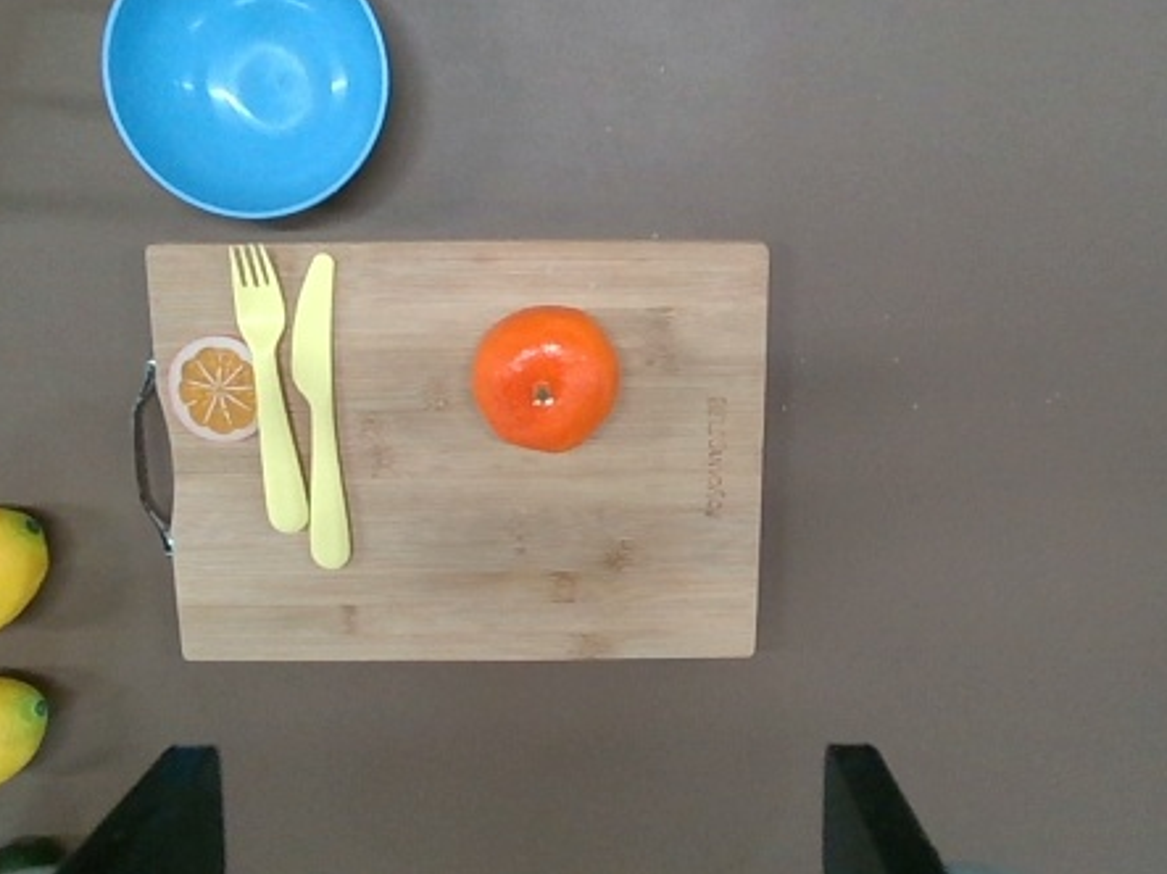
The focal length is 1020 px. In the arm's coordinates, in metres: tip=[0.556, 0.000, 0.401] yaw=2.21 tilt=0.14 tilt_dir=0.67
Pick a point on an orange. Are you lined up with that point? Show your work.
Orange: at (543, 372)
Where the gripper would land: (564, 351)
Error right in the image ≈ -0.010 m
Error up in the image ≈ -0.010 m
Image right, in the arm's axes = (cos(yaw), sin(yaw)) = (cos(2.21), sin(2.21)) = (-0.597, 0.803)
Image up, in the arm's axes = (-sin(yaw), cos(yaw)) = (-0.803, -0.597)
Move = error right · image right + error up · image up = -0.010 · (-0.597, 0.803) + (-0.010) · (-0.803, -0.597) = (0.014, -0.002) m
New position = tip + move = (0.556, 0.000) + (0.014, -0.002) = (0.570, -0.002) m
Distance to move = √(0.014² + (-0.002)²) = 0.014 m
Lined up (within 0.02 m)? 0.014 < 0.02, so yes
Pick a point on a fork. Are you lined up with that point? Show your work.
Fork: at (256, 290)
Where the gripper would land: (564, 351)
Error right in the image ≈ -0.161 m
Error up in the image ≈ 0.026 m
Image right, in the arm's axes = (cos(yaw), sin(yaw)) = (cos(2.21), sin(2.21)) = (-0.597, 0.803)
Image up, in the arm's axes = (-sin(yaw), cos(yaw)) = (-0.803, -0.597)
Move = error right · image right + error up · image up = -0.161 · (-0.597, 0.803) + 0.026 · (-0.803, -0.597) = (0.075, -0.145) m
New position = tip + move = (0.556, 0.000) + (0.075, -0.145) = (0.631, -0.145) m
Distance to move = √(0.075² + (-0.145)²) = 0.163 m
Lined up (within 0.02 m)? 0.163 ≥ 0.02, so no
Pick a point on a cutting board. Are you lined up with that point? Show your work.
Cutting board: at (601, 548)
Where the gripper would land: (564, 351)
Error right in the image ≈ 0.017 m
Error up in the image ≈ -0.123 m
Image right, in the arm's axes = (cos(yaw), sin(yaw)) = (cos(2.21), sin(2.21)) = (-0.597, 0.803)
Image up, in the arm's axes = (-sin(yaw), cos(yaw)) = (-0.803, -0.597)
Move = error right · image right + error up · image up = 0.017 · (-0.597, 0.803) + (-0.123) · (-0.803, -0.597) = (0.089, 0.087) m
New position = tip + move = (0.556, 0.000) + (0.089, 0.087) = (0.645, 0.087) m
Distance to move = √(0.089² + 0.087²) = 0.124 m
Lined up (within 0.02 m)? 0.124 ≥ 0.02, so no
